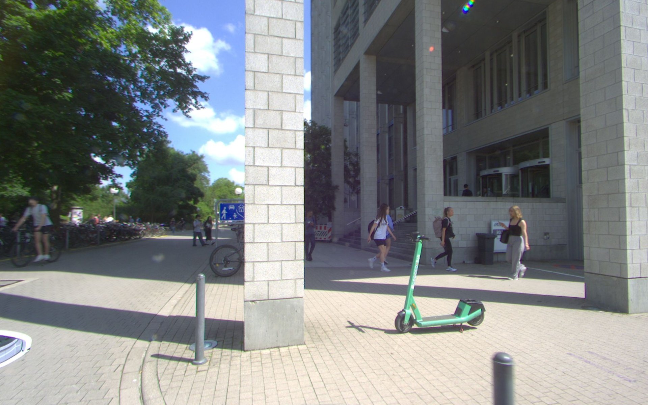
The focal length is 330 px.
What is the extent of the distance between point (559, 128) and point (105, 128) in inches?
695

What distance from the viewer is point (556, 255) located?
11.3 metres

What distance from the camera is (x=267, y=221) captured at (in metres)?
3.59

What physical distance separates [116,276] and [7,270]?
10.1ft

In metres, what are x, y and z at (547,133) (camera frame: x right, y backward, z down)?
(8.69, -12.91, -2.80)

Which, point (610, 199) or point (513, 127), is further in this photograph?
point (513, 127)

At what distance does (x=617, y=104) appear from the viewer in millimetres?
4968

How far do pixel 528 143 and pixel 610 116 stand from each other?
10661 millimetres

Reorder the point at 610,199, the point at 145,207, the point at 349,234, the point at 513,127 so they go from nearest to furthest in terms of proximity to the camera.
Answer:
1. the point at 610,199
2. the point at 513,127
3. the point at 349,234
4. the point at 145,207

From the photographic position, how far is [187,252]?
13805 millimetres

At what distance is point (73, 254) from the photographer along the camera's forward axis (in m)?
12.1

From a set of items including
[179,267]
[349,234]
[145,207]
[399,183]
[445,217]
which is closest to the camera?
[445,217]

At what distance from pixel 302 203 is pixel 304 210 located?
0.07 m

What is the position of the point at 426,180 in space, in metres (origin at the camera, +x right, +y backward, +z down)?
(3.15, -10.22, -0.85)

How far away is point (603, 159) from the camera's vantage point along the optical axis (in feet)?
16.9

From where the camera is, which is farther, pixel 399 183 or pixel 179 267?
pixel 399 183

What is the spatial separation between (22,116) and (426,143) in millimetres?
13062

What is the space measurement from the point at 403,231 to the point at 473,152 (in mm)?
5294

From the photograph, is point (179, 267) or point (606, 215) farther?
point (179, 267)

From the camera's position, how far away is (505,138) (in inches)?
560

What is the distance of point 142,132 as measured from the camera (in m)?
17.1

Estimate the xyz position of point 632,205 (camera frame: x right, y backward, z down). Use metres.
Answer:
(4.50, -4.83, -0.05)

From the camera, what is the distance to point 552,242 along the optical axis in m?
11.3
